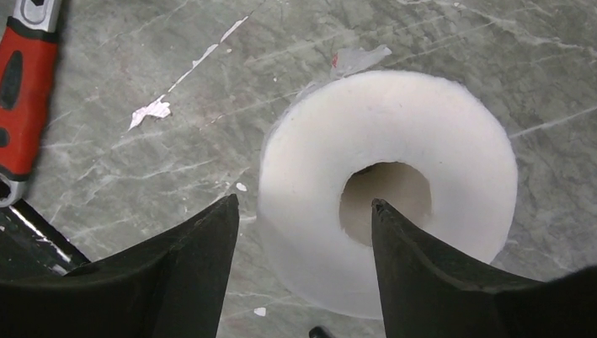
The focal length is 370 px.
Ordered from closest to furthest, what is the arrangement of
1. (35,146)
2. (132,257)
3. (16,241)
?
1. (132,257)
2. (35,146)
3. (16,241)

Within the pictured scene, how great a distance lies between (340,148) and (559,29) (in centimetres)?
20.0

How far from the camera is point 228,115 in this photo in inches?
10.25

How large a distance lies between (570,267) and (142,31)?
364 millimetres

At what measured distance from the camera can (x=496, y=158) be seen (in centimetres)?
14.3

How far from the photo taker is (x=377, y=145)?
0.476ft

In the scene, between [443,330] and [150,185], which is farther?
[150,185]

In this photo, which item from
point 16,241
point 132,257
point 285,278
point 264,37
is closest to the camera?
point 132,257

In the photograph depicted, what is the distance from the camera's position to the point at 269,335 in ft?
1.007

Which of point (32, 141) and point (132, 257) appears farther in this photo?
point (32, 141)

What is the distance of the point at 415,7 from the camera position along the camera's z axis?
0.235m

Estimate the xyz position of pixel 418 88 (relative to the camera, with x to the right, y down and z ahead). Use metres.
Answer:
(0.046, -0.031, 0.138)

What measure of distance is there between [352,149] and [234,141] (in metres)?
0.138

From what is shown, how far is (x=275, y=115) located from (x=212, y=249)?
6.18 inches

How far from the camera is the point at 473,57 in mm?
241

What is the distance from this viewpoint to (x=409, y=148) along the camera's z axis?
0.145m

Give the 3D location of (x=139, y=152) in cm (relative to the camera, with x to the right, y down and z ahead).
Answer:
(-11.6, -1.2, 27.1)

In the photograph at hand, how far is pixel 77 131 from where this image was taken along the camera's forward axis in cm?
27.0

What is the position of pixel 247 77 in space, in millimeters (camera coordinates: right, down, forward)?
(-35, -63, 253)

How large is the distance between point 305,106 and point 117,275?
91mm

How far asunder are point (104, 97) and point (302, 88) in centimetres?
14.0

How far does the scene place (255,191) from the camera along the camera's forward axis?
27.4 cm

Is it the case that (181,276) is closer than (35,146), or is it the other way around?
(181,276)
